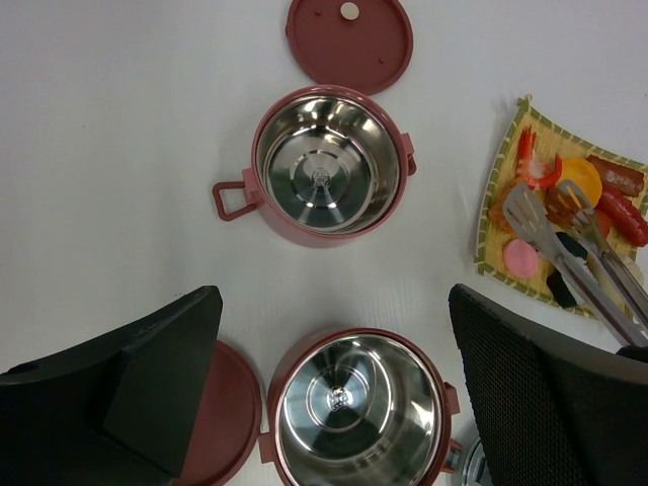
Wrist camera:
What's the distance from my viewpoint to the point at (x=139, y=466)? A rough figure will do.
9 cm
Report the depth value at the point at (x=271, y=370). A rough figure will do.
38 cm
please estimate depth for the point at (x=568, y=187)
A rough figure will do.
43 cm
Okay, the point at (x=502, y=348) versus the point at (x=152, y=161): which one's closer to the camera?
the point at (x=502, y=348)
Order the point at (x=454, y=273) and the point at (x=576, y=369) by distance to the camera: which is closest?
the point at (x=576, y=369)
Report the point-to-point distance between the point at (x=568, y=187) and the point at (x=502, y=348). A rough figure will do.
41 cm
